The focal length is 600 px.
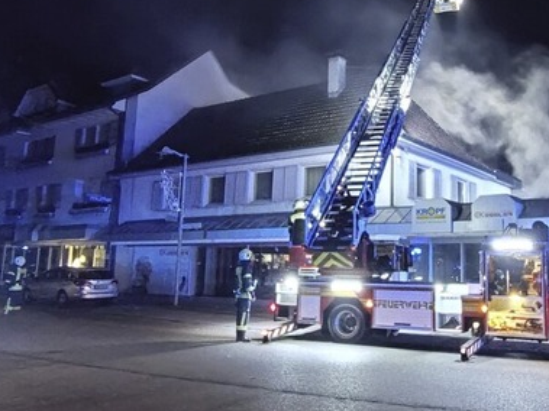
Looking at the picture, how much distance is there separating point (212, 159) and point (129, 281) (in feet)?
23.4

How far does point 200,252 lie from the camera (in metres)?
25.9

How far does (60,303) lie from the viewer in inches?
847

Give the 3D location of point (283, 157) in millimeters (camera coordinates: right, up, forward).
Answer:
(307, 1875, 23494)

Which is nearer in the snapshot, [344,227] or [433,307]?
[433,307]

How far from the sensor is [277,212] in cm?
2356

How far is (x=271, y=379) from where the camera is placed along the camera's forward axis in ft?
26.6

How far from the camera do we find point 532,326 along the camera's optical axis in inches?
451

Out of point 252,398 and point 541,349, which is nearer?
point 252,398

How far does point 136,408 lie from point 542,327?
26.7ft

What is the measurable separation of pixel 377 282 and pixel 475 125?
60.8ft

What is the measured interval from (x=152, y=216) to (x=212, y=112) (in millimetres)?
6871

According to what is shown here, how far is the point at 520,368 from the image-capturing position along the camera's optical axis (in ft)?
33.2

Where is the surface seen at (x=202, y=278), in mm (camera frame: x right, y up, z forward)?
(-3139, -3158, 25847)

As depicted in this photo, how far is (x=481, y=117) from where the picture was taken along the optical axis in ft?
94.6

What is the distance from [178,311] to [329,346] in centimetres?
942

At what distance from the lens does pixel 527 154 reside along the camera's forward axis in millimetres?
29789

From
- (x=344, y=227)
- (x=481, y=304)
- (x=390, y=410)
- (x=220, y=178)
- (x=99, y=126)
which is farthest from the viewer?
(x=99, y=126)

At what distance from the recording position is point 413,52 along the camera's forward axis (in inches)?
830

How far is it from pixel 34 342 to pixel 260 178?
1472 centimetres

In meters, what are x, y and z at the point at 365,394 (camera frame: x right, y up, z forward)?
(1.07, -2.25, 7.32)

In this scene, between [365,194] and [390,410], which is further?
[365,194]

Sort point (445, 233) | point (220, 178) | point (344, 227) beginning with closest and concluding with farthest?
point (344, 227) < point (445, 233) < point (220, 178)
